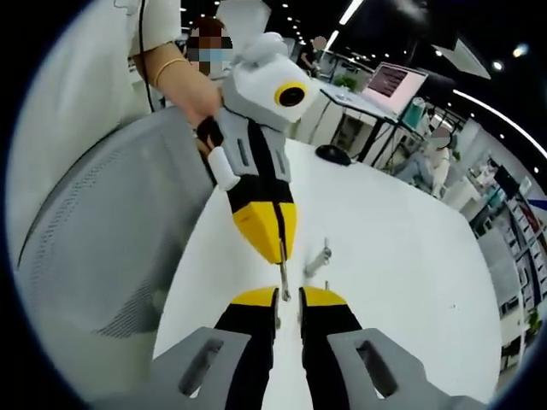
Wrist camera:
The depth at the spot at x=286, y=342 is seven inches.
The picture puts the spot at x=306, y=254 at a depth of eleven inches.
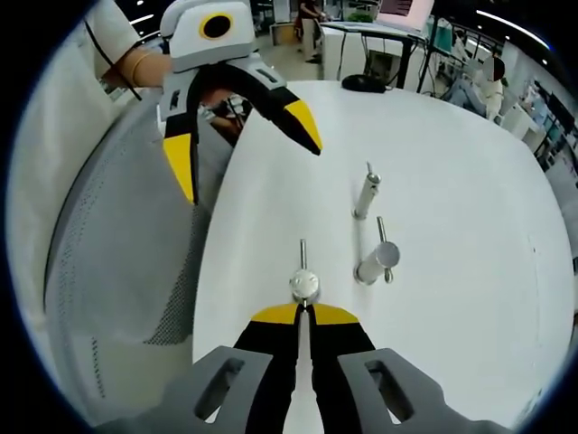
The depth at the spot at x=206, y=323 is six inches.
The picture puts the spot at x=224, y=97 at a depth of six inches.
